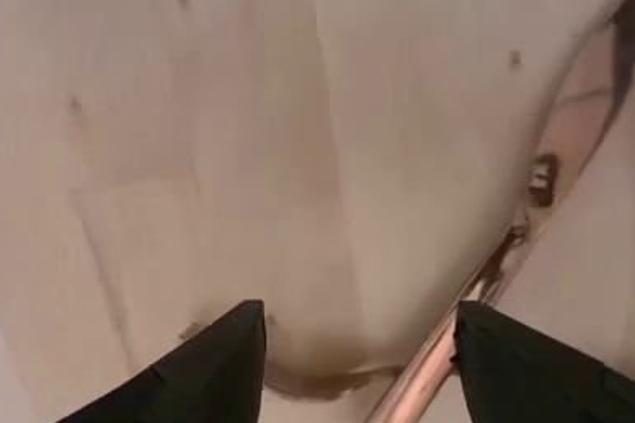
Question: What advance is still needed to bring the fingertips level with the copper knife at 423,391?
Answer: 6cm along the approach axis.

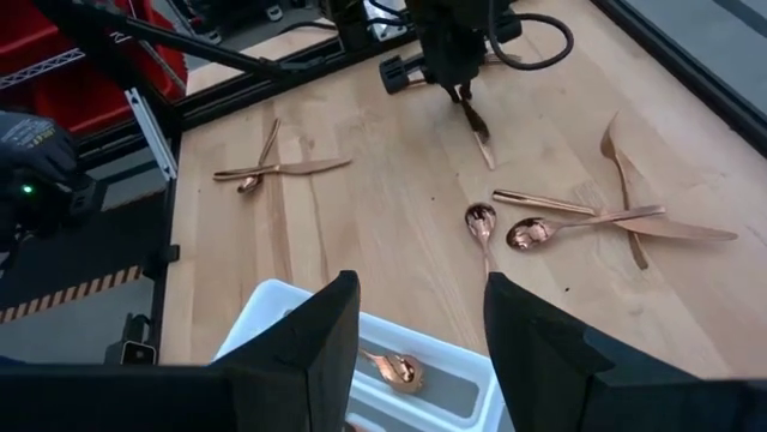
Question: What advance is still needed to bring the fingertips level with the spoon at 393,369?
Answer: 20cm along the approach axis.

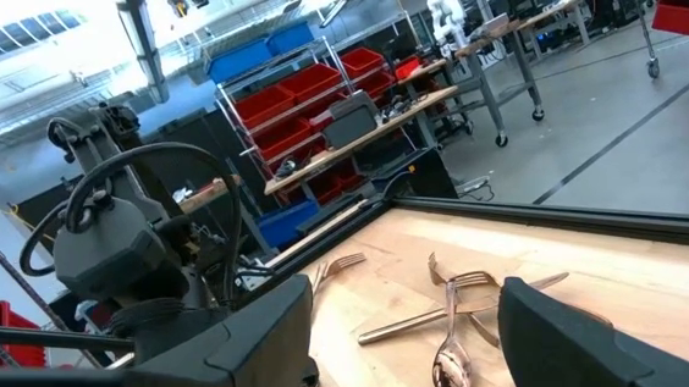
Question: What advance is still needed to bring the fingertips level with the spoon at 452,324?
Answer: 23cm along the approach axis.

